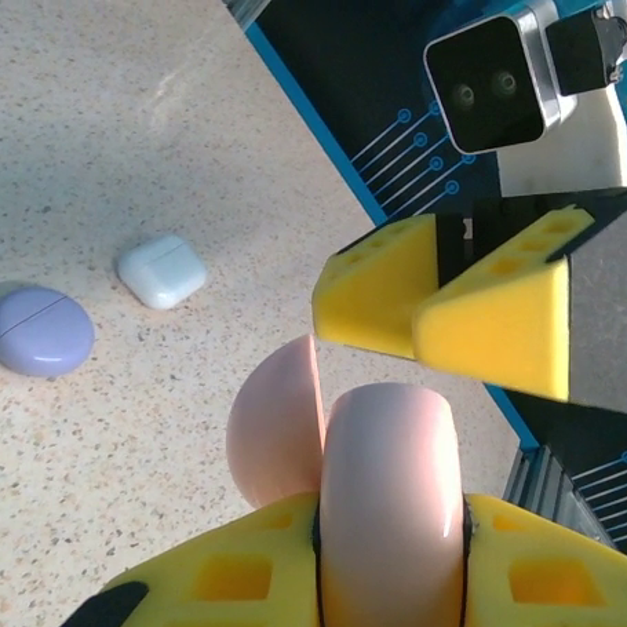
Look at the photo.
How do the pale pink charging case at (389, 482) and the closed purple case at (37, 331) compare, which is closer to the camera?
(a) the pale pink charging case (b) the closed purple case
-> a
Quick check: width of the closed white case at (161, 269)?
(a) 0.053m (b) 0.026m
-> a
Can you measure the closed purple case at (37, 331) to the closed white case at (161, 269)?
(a) 0.094m (b) 0.029m (c) 0.016m (d) 0.052m
-> a
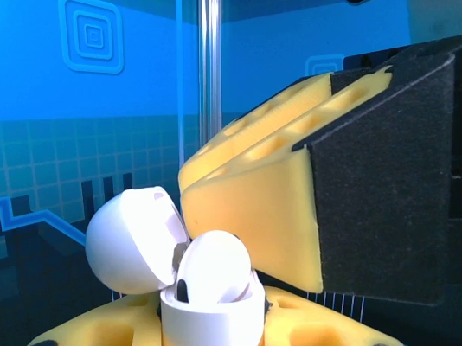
Quick check: width of the white earbud at (214, 265)?
(a) 0.015m (b) 0.027m
-> a
Can you measure the white case at (212, 343) to the white earbud at (214, 265)?
(a) 0.055m (b) 0.014m (c) 0.028m
-> b
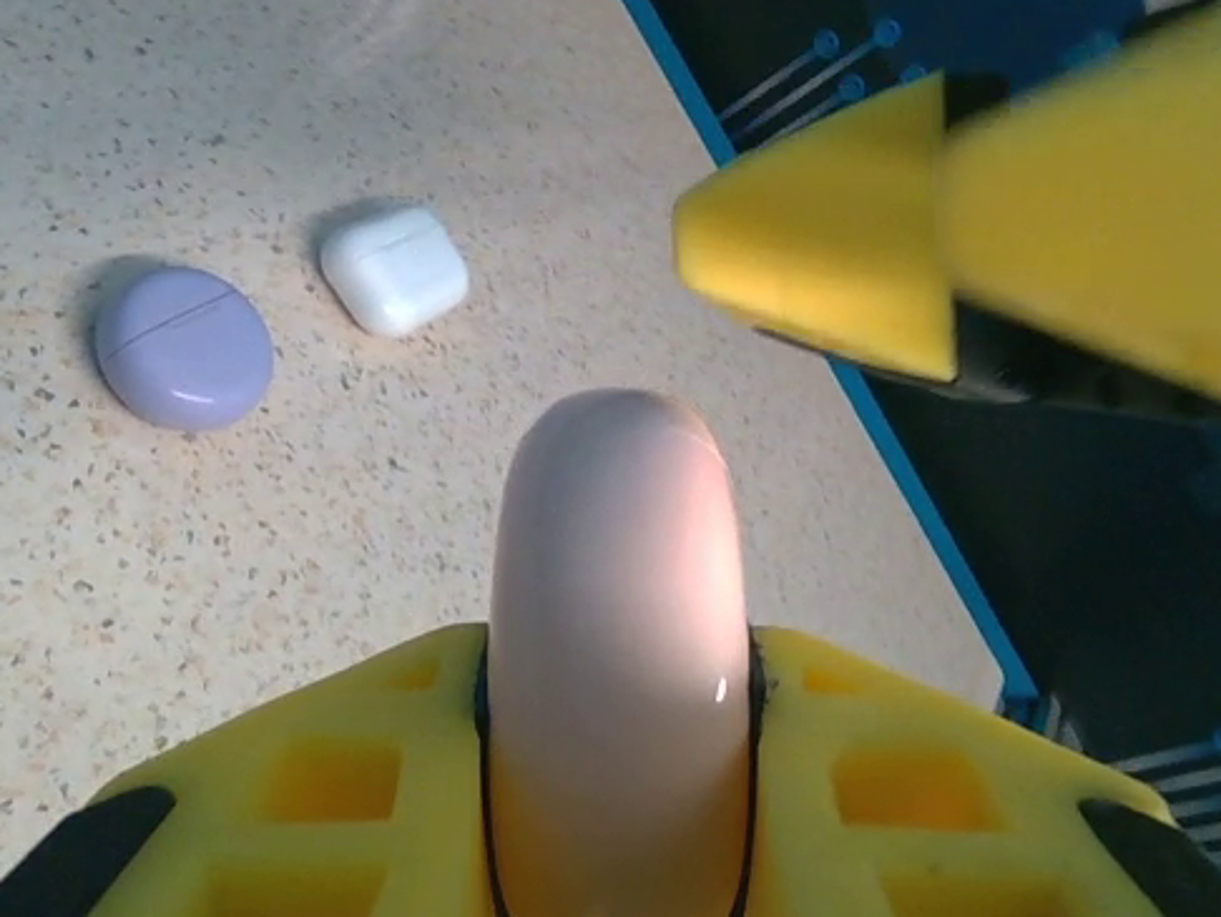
Quick check: width of the purple case at (184, 345)?
(a) 0.107m (b) 0.034m (c) 0.073m (d) 0.050m
-> d
Can you measure the white case at (395, 270) to the pale pink case at (616, 606)?
(a) 0.624m (b) 0.136m (c) 0.291m (d) 1.335m
-> c
